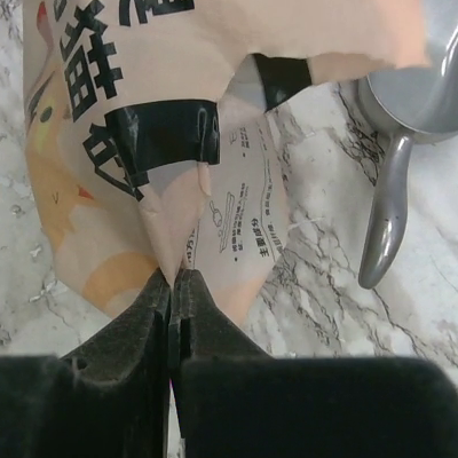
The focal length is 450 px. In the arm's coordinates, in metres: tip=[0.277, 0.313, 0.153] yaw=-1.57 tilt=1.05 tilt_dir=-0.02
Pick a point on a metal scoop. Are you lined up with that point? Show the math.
Metal scoop: at (415, 104)
Going straight down, the gripper lands at: (174, 287)
Error right in the image: about 0.163 m
Error up in the image: about 0.121 m
Image right, in the arm's axes = (cos(yaw), sin(yaw)) = (cos(-1.57), sin(-1.57)) = (0.001, -1.000)
Image up, in the arm's axes = (-sin(yaw), cos(yaw)) = (1.000, 0.001)
Move = error right * image right + error up * image up = 0.163 * (0.001, -1.000) + 0.121 * (1.000, 0.001) = (0.121, -0.163) m
Goal = tip + move = (0.277, 0.313) + (0.121, -0.163) = (0.398, 0.150) m
Distance to move = sqrt(0.121^2 + (-0.163)^2) = 0.203 m
Lined up (within 0.02 m)? 0.203 >= 0.02, so no
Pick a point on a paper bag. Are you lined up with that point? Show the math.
Paper bag: at (155, 172)
Going straight down, the gripper lands at: (174, 287)
Error right in the image: about -0.006 m
Error up in the image: about 0.027 m
Image right, in the arm's axes = (cos(yaw), sin(yaw)) = (cos(-1.57), sin(-1.57)) = (0.001, -1.000)
Image up, in the arm's axes = (-sin(yaw), cos(yaw)) = (1.000, 0.001)
Move = error right * image right + error up * image up = -0.006 * (0.001, -1.000) + 0.027 * (1.000, 0.001) = (0.027, 0.006) m
Goal = tip + move = (0.277, 0.313) + (0.027, 0.006) = (0.304, 0.319) m
Distance to move = sqrt(0.027^2 + 0.006^2) = 0.028 m
Lined up (within 0.02 m)? 0.028 >= 0.02, so no
